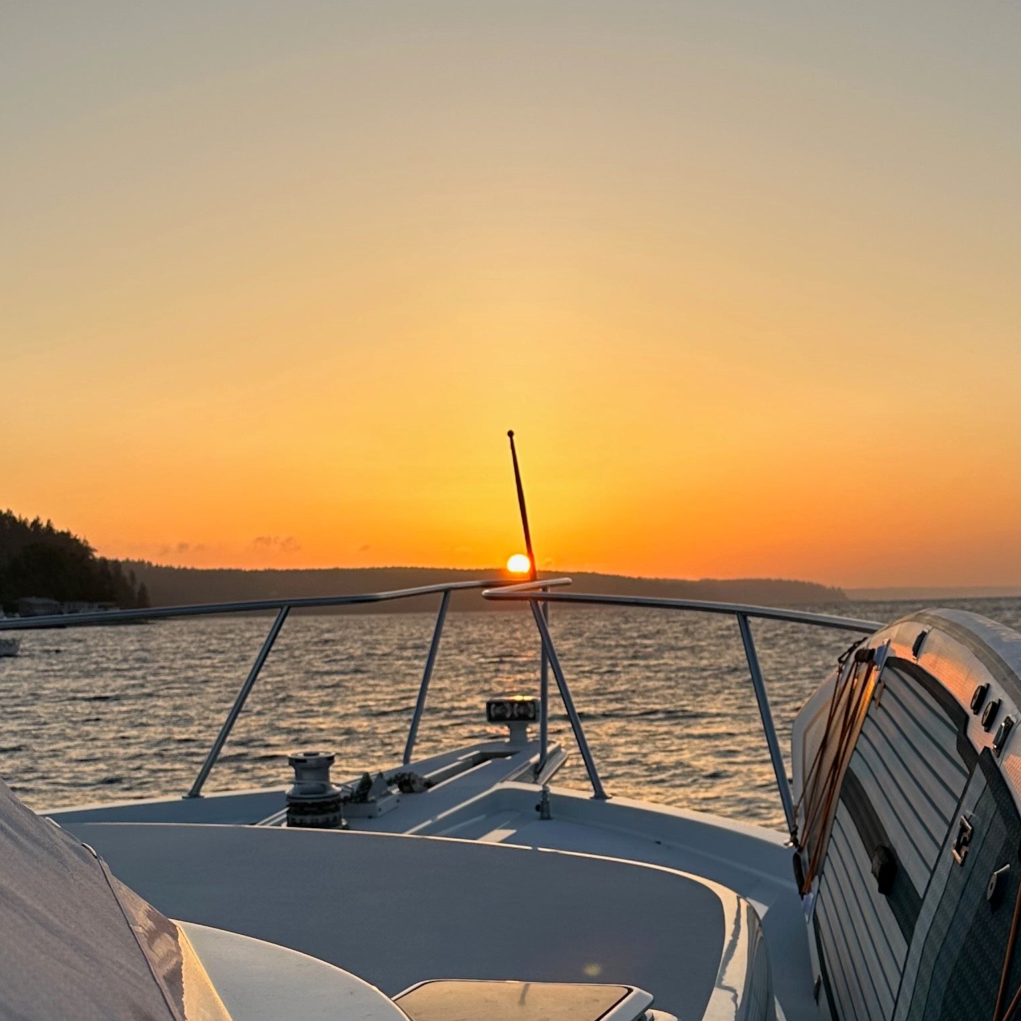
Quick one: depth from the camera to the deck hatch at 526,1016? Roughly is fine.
The deck hatch at 526,1016 sits about 361 cm away.
